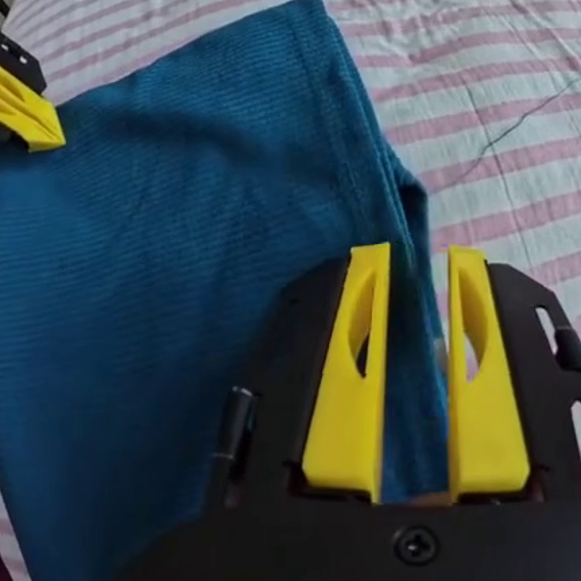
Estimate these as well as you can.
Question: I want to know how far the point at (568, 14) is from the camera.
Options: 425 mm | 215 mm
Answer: 215 mm

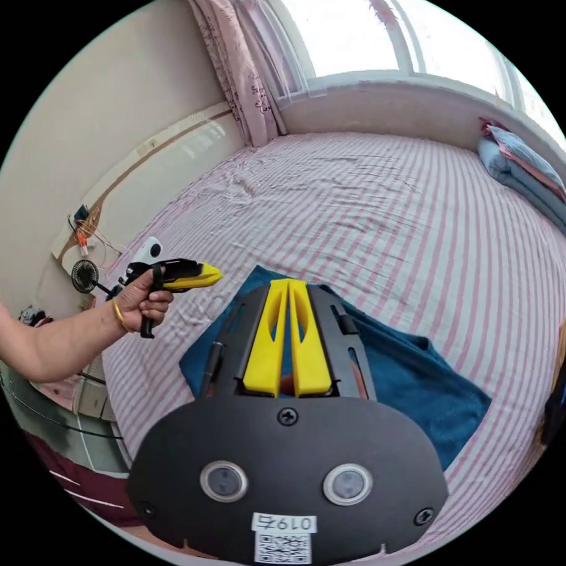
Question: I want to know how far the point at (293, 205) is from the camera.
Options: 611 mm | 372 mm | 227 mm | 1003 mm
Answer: 611 mm

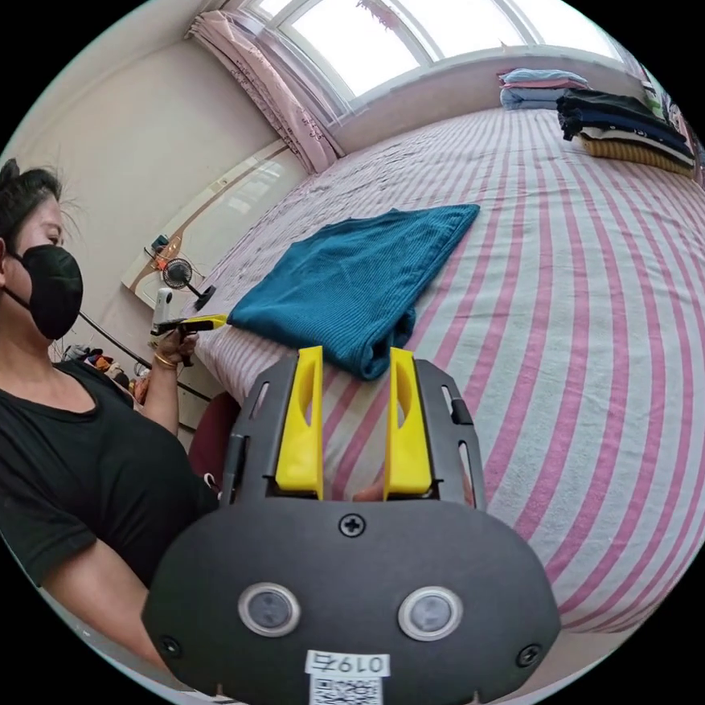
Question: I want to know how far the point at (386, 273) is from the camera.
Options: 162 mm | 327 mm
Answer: 327 mm

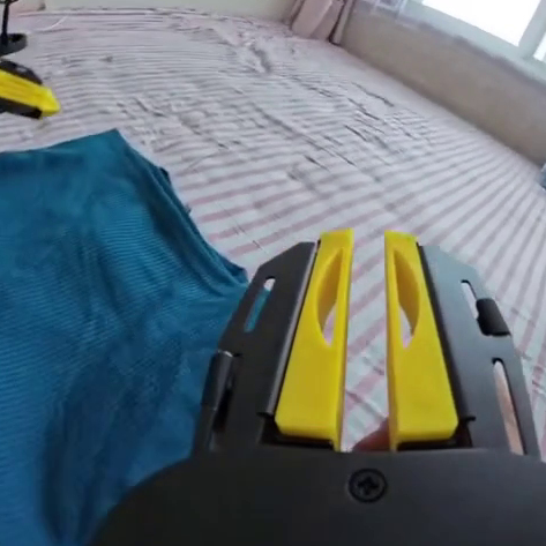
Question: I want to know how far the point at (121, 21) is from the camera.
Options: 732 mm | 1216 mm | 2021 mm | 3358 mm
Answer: 1216 mm

